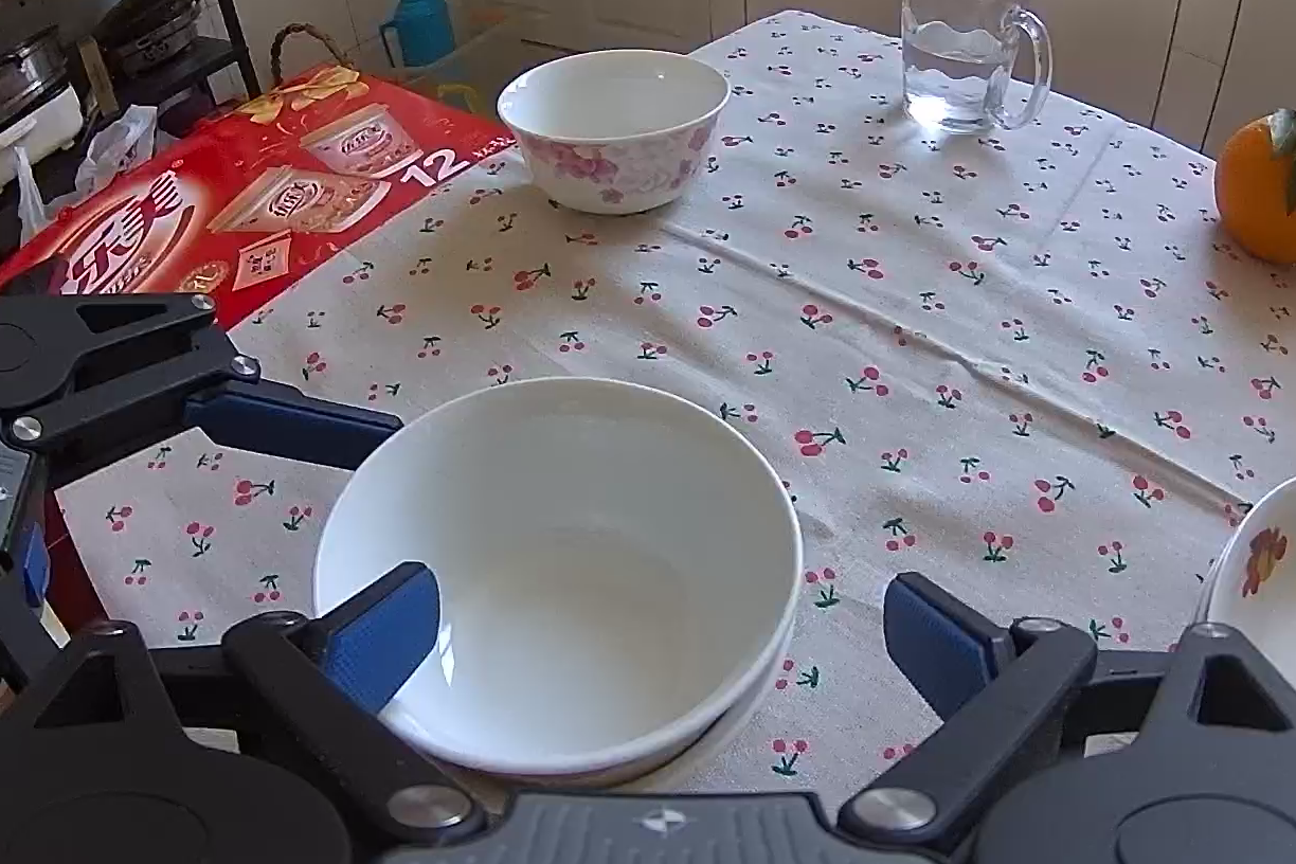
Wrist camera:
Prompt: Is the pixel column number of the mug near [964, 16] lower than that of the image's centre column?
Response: no

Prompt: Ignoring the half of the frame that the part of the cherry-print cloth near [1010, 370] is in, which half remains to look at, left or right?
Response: left

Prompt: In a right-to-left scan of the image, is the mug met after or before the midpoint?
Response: before

